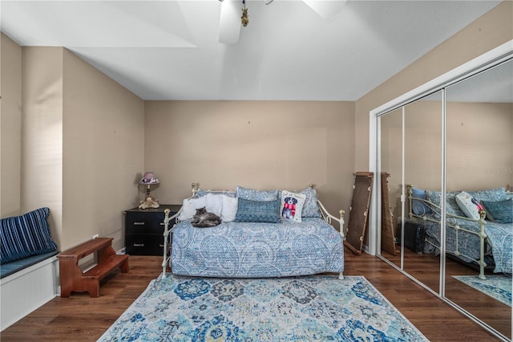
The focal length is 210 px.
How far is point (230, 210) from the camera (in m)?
2.99
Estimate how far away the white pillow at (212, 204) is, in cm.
308.2
